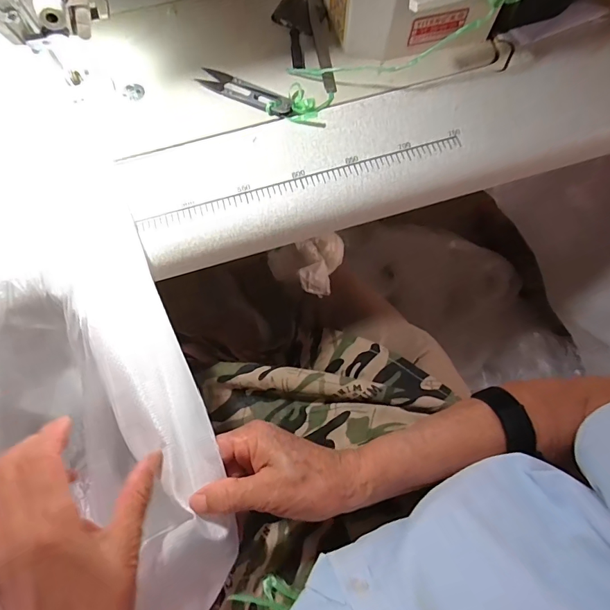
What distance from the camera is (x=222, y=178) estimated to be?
1.184 feet

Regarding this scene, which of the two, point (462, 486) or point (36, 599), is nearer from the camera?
point (36, 599)

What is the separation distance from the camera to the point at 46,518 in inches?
8.57

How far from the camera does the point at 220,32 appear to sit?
0.408 m

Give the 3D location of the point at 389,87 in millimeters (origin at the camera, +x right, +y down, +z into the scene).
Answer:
(81, -206, 391)

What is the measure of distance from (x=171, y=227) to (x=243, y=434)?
0.181 m

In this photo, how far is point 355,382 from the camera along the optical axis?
0.441 m

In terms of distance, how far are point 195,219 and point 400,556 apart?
0.288 meters

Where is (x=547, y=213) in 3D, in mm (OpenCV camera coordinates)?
(376, -142, 639)

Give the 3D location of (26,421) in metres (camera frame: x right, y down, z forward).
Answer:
(-0.248, 0.103, 0.367)

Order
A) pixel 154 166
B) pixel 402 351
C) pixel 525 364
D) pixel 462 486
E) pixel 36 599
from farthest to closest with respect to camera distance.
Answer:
pixel 525 364 > pixel 402 351 > pixel 154 166 > pixel 462 486 > pixel 36 599

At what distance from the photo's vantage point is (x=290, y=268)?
56.9 cm

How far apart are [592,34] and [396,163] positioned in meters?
0.228

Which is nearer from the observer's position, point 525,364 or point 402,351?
point 402,351

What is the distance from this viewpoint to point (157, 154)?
368 mm

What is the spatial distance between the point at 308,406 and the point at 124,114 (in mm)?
350

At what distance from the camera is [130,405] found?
0.972 ft

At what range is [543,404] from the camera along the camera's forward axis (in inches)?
12.01

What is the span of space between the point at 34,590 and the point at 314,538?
0.600 feet

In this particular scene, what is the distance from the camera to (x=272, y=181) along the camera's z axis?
360 mm

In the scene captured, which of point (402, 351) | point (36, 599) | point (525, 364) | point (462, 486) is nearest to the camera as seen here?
point (36, 599)

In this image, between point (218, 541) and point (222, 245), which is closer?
point (218, 541)

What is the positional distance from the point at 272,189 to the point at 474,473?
268 mm
